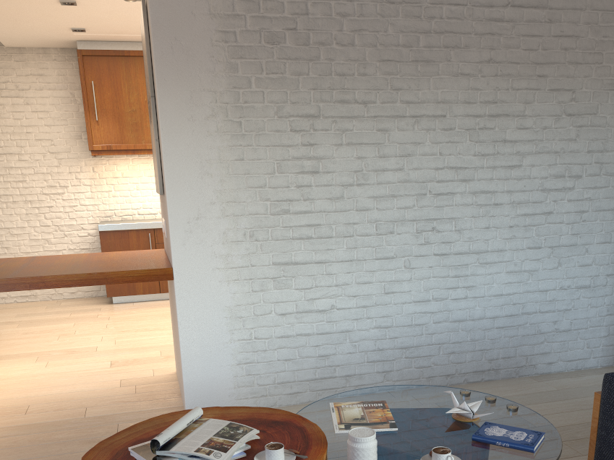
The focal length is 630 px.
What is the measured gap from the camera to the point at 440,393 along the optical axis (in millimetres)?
2827

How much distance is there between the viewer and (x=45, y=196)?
7590mm

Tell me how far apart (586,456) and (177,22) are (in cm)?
304

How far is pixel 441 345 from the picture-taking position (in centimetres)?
408

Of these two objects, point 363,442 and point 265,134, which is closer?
point 363,442

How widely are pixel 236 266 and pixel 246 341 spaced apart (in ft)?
1.48

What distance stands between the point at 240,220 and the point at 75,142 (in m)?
4.67

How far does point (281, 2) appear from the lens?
3656 millimetres

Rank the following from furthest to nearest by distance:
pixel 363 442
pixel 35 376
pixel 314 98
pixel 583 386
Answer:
1. pixel 35 376
2. pixel 583 386
3. pixel 314 98
4. pixel 363 442

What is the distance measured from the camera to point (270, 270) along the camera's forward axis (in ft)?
12.3

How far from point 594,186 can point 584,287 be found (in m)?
0.67

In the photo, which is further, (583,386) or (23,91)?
(23,91)

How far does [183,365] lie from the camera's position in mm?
3653

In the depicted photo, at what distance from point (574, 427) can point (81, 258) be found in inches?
126

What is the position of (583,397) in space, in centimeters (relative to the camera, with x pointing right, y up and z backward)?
(174, -104, -383)

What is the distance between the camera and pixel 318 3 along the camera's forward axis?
3705 millimetres

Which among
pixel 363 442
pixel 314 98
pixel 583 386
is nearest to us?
pixel 363 442

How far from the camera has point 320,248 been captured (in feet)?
12.5

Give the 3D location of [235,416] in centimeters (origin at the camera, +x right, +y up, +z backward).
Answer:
(-30, -77, -253)

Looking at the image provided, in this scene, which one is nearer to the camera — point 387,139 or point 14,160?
point 387,139

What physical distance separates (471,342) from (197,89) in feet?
7.56

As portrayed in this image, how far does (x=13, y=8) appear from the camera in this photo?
5818 millimetres

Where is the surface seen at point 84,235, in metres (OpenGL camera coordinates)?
(-2.67, -0.07, -7.72)
